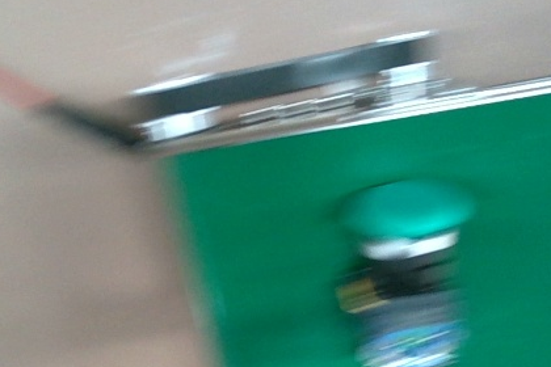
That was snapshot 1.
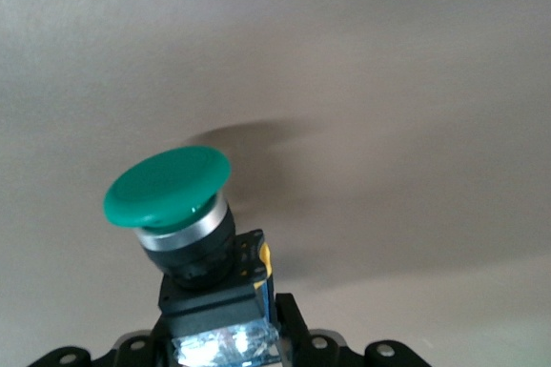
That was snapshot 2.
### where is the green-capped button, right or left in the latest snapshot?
left

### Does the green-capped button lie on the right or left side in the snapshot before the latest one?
right

